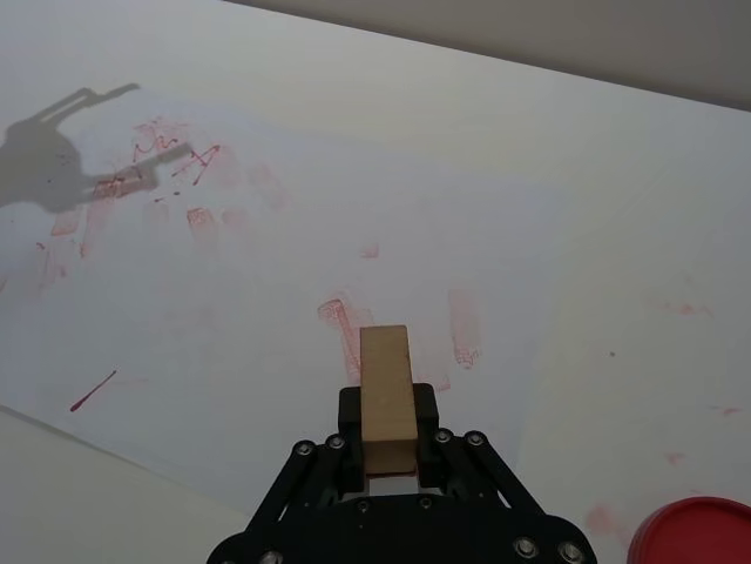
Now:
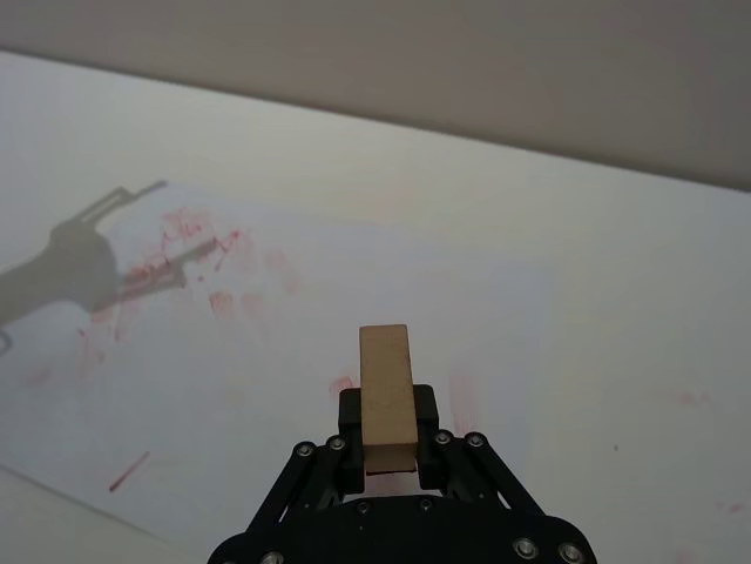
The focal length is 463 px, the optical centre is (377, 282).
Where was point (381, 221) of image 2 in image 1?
[377, 141]
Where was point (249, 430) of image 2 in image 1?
[226, 352]
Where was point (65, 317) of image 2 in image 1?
[22, 229]
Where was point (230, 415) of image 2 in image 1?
[206, 336]
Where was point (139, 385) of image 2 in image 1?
[105, 303]
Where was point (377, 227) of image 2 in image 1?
[372, 147]
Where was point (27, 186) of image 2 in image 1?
out of view
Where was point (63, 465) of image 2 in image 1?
[19, 384]
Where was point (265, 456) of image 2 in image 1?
[244, 380]
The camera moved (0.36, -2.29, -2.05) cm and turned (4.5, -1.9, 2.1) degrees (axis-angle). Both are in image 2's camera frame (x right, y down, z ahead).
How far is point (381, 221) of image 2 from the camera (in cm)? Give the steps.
In image 1: (377, 141)
Lens distortion: small
Without the rotation = (377, 141) rotated by (-4.5, 1.9, -2.1) degrees = (388, 180)
Parallax in y = 180 - 221 = -41 px
Pixels from centre = 180 - 282 = -102 px
Depth = (focal length · move down - pixels from centre · move ahead) / parallax = (463 · (-2.29) - (-102) · (-2.05)) / (-41) = (-1060.27 - 209.1) / (-41) = -1269.37 / (-41) = 31.0 cm
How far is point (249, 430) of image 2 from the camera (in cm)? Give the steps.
In image 1: (226, 352)
Lens distortion: small
Without the rotation = (226, 352) rotated by (-4.5, 1.9, -2.1) degrees = (244, 394)
Parallax in y = 394 - 430 = -36 px
Pixels from centre = 394 - 282 = 112 px
Depth = (focal length · move down - pixels from centre · move ahead) / parallax = (463 · (-2.29) - 112 · (-2.05)) / (-36) = (-1060.27 - (-229.6)) / (-36) = -830.67 / (-36) = 23.1 cm
